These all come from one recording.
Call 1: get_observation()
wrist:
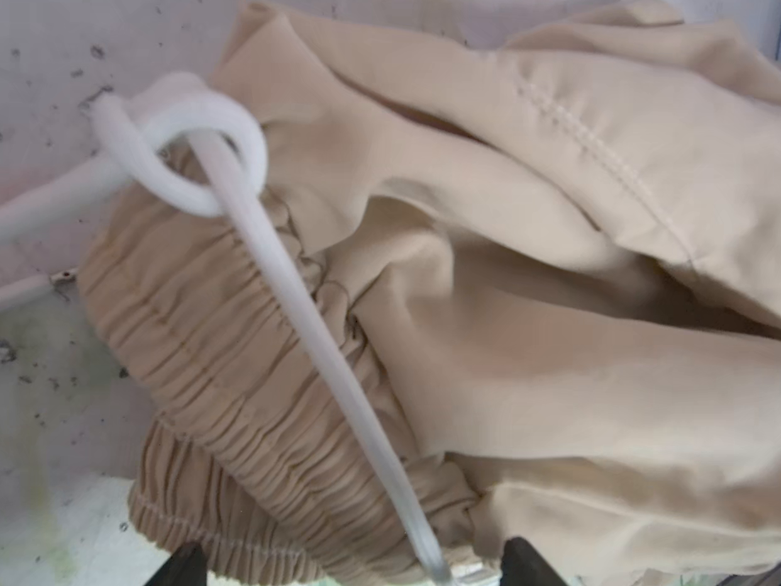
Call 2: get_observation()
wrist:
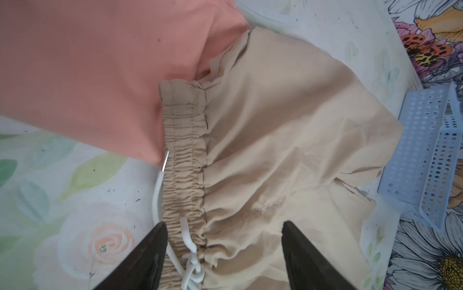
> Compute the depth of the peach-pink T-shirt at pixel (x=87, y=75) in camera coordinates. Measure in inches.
5.1 in
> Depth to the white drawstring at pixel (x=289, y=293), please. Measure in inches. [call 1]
2.6 in
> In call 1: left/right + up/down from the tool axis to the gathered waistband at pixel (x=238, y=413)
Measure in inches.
0.8 in left, 1.5 in up
